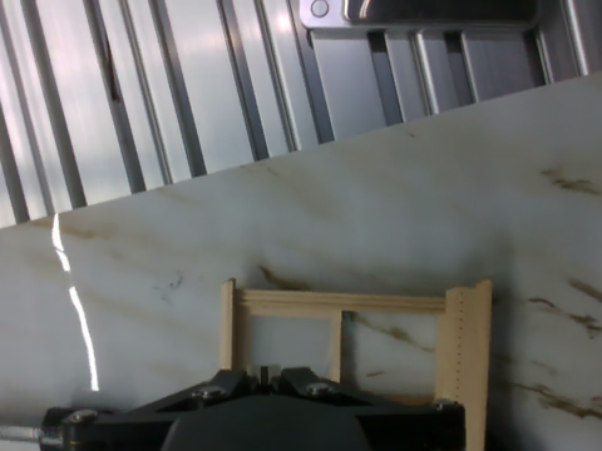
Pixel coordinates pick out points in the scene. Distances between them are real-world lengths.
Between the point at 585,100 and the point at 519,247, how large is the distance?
0.086 m

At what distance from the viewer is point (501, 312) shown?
1.073 ft

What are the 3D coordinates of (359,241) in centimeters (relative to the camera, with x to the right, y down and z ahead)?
(3.4, 0.9, 33.3)

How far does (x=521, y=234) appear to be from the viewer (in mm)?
323

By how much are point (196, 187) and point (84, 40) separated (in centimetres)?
11.5

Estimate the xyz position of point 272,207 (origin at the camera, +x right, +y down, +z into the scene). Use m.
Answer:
(-0.017, -0.011, 0.338)

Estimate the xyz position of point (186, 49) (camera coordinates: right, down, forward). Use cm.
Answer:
(-6.9, -10.6, 33.8)

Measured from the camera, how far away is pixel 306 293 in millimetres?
325

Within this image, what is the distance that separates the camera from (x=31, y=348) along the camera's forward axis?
0.363 metres

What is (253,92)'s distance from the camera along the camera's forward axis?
336mm

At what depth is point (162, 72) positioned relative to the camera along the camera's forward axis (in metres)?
0.341

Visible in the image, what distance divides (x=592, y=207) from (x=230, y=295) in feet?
0.671

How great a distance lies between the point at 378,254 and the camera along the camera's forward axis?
1.091 ft

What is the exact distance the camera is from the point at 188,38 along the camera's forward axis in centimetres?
33.8

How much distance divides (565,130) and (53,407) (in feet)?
1.132

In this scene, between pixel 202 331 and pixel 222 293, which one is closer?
pixel 222 293

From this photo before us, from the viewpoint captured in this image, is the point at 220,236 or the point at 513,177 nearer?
the point at 513,177

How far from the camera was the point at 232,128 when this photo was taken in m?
0.339

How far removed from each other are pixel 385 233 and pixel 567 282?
102 mm

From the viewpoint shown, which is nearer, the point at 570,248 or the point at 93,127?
the point at 570,248

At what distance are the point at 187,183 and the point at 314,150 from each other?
8.0 centimetres
